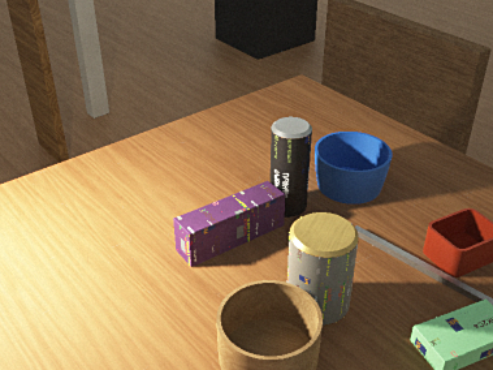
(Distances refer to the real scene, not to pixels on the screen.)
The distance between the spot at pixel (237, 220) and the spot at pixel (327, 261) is 7.0 in.
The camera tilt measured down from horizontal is 35 degrees.
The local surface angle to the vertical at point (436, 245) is 0 degrees.
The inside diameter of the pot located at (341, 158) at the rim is 4.1 in.
